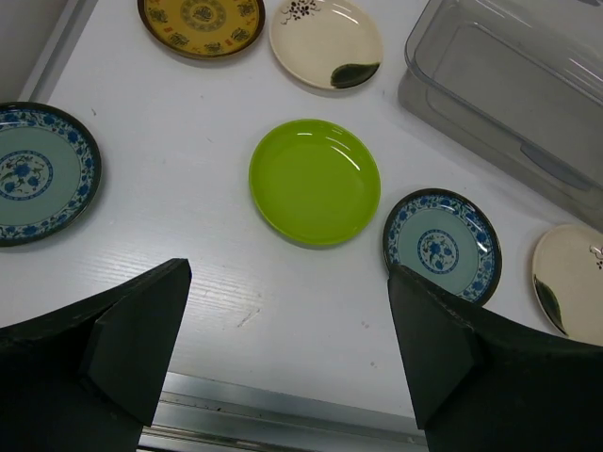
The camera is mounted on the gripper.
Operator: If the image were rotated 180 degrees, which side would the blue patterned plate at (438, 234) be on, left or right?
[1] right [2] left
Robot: 2
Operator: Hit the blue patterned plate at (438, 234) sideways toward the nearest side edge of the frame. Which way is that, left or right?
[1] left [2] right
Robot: 2
